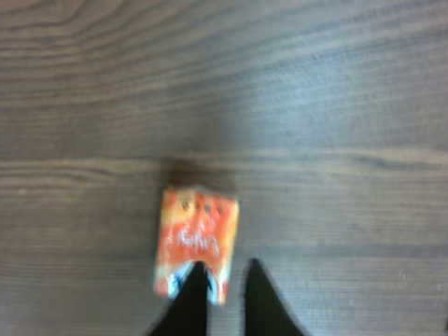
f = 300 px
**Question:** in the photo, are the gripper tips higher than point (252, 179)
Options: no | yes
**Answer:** no

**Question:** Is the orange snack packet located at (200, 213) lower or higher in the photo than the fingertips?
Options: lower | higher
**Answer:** higher

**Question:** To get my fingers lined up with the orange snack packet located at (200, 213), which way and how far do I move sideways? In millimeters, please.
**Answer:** Left: 13 millimeters

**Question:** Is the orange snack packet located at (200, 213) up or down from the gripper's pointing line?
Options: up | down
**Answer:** down

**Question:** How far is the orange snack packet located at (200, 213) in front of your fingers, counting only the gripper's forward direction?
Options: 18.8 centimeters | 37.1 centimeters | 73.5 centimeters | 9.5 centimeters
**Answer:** 9.5 centimeters

